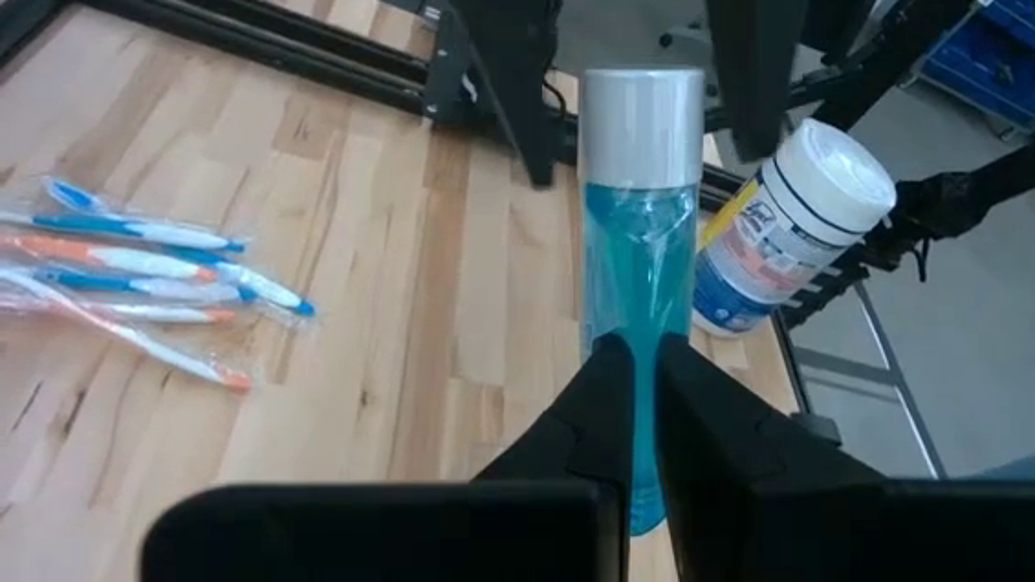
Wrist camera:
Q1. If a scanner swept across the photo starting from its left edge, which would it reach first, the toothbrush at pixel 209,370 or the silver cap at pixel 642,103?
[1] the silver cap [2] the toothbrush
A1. [2] the toothbrush

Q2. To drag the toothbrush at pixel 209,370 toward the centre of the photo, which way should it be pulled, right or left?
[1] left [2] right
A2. [2] right

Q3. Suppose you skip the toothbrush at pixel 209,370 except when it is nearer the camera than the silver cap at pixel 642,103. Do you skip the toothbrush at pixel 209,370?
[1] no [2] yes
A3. [2] yes

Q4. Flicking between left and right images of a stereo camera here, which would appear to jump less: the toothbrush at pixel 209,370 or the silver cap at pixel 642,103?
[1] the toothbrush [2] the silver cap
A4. [1] the toothbrush

